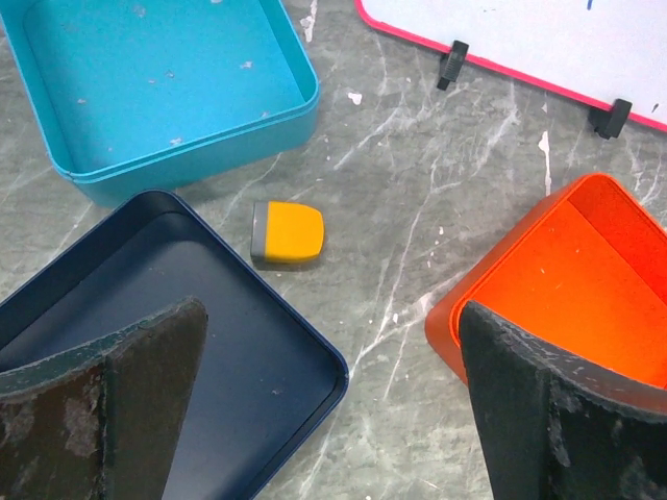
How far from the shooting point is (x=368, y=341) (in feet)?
1.12

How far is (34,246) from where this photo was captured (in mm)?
326

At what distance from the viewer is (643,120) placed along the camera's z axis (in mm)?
384

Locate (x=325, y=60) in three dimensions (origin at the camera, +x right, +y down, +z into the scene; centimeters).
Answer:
(-0.7, -16.4, 39.1)

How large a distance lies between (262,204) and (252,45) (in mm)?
149

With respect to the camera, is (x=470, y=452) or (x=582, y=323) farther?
(x=582, y=323)

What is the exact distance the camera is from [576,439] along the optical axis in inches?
2.79

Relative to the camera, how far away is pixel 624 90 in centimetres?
37.2

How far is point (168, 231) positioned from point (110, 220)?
5.4 centimetres

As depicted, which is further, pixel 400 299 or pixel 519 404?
pixel 400 299

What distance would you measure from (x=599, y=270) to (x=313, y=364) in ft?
0.85

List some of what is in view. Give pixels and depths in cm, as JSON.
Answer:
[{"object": "orange square plastic tray", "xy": [638, 282], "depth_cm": 38.2}, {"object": "small yellow-and-grey block", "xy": [289, 231], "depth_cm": 33.0}]

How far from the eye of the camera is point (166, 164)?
1.008 feet

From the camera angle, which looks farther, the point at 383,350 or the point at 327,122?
the point at 327,122

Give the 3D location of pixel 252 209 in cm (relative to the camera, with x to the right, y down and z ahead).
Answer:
(-6.2, -3.1, 35.3)

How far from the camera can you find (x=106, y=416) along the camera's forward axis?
89 millimetres

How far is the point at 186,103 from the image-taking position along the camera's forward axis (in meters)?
0.36

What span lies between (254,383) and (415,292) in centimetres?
14.0
